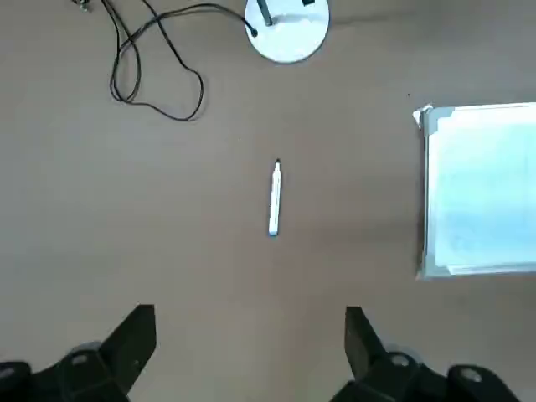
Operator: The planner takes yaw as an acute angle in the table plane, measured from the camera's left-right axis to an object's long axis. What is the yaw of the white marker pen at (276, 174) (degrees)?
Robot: 86°
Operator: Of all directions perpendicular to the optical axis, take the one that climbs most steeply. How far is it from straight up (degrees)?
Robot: 82°
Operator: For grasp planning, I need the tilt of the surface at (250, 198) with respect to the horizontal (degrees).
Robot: 0°
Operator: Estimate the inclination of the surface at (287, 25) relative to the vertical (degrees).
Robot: 85°
